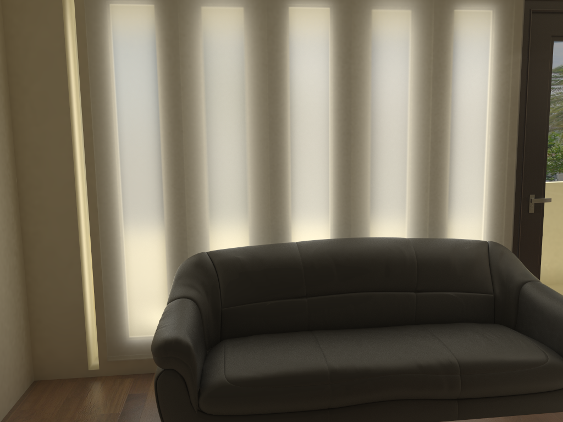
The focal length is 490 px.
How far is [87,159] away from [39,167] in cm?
29

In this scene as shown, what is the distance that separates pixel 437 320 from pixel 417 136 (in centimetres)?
121

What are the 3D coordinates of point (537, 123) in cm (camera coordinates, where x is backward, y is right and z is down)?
(-341, 180, -61)

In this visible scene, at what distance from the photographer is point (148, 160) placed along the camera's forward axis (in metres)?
3.11

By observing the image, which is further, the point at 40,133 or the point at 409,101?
the point at 409,101

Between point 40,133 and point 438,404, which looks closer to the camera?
point 438,404

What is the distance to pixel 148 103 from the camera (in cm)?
306

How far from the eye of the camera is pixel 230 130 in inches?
124

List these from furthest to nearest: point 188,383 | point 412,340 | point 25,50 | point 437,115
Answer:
point 437,115
point 25,50
point 412,340
point 188,383

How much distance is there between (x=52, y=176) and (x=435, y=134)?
2.51 m

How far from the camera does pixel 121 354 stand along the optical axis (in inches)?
128

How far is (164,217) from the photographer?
3.17 metres

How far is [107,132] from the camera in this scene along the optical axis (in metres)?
3.05

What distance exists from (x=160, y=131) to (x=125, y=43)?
57cm

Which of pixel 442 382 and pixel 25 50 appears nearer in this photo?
pixel 442 382

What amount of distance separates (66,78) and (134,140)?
55cm

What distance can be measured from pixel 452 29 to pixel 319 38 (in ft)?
2.92

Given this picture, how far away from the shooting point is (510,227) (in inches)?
136

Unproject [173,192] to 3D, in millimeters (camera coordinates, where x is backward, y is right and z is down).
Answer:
(-3150, -698, -119)

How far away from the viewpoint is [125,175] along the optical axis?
310cm

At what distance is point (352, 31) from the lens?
3.15 m

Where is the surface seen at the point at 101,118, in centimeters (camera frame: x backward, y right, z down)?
(-304, -112, -58)

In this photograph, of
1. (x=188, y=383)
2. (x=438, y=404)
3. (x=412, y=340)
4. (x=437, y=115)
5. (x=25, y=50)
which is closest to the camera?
(x=188, y=383)
